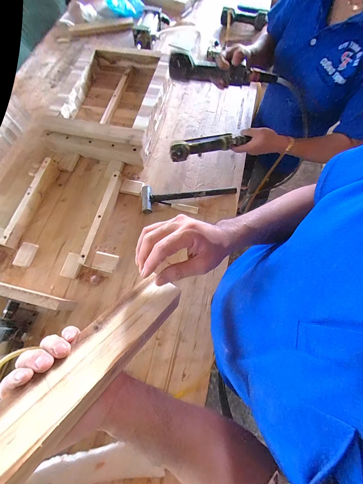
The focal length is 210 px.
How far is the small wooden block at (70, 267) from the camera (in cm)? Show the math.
Opposite edges: (78, 254), (67, 278)
Actual size parallel to the image plane ≈ 7.6 cm
Size in pixels = √((78 - 67)² + (278 - 254)²) = 26 px
Depth = focal length × actual size / size in pixels = 210 × 7.6 / 26 = 61.4 cm
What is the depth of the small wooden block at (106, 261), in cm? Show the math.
Opposite edges: (92, 259), (117, 265)
Actual size parallel to the image plane ≈ 7.1 cm
Size in pixels = √((117 - 92)² + (265 - 259)²) = 26 px
Depth = focal length × actual size / size in pixels = 210 × 7.1 / 26 = 57.3 cm
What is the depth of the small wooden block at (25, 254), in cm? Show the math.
Opposite edges: (31, 243), (20, 267)
Actual size parallel to the image plane ≈ 7.7 cm
Size in pixels = √((31 - 20)² + (267 - 243)²) = 26 px
Depth = focal length × actual size / size in pixels = 210 × 7.7 / 26 = 62.2 cm
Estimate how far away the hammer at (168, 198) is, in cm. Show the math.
Opposite edges: (141, 193), (236, 193)
Actual size parallel to the image plane ≈ 30.1 cm
Size in pixels = 236 - 141 = 95 px
Depth = focal length × actual size / size in pixels = 210 × 30.1 / 95 = 66.5 cm
